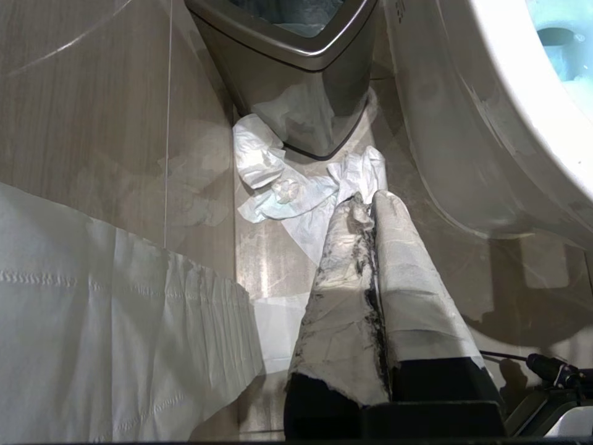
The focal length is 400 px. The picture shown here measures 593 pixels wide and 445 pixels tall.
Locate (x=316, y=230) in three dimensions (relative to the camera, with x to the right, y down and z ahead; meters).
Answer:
(0.037, 0.014, 0.702)

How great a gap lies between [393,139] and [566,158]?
0.472 metres

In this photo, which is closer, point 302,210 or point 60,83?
point 60,83

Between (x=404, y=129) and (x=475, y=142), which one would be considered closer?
(x=475, y=142)

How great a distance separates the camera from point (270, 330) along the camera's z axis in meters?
0.658

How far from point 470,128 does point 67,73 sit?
1.274ft

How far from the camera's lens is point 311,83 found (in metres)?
0.502

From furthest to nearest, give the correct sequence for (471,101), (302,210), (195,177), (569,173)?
1. (302,210)
2. (195,177)
3. (471,101)
4. (569,173)

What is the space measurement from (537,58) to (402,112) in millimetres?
455

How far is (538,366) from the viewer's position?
1.582 feet

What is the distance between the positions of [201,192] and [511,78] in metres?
0.402

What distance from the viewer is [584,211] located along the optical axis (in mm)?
276

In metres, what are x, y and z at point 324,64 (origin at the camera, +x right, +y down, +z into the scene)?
(0.034, -0.185, 0.470)

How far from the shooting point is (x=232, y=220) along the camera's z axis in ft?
2.331

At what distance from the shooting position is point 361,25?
0.474 metres

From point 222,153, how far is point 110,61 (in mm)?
337

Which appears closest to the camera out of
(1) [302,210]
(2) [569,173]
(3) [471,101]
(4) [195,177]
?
(2) [569,173]

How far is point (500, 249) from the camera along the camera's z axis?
0.661 metres

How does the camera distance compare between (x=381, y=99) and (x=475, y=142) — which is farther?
(x=381, y=99)

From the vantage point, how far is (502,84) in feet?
0.986

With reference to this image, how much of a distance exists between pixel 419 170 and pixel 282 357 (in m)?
0.402

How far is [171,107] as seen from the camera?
0.477 metres

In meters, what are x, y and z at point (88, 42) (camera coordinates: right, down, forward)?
(-0.158, -0.138, 0.321)
